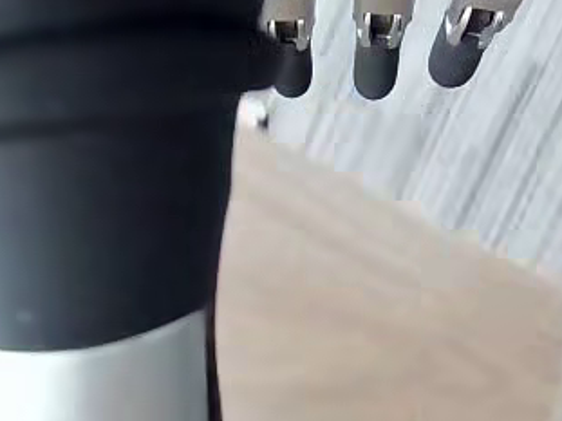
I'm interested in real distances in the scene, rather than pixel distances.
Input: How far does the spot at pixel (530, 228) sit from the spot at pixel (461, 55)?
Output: 66.8 centimeters
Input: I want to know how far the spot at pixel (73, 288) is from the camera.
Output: 5.8 centimeters
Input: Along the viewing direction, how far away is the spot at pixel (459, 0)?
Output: 14.4 centimeters
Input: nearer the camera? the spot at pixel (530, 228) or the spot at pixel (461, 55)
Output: the spot at pixel (461, 55)
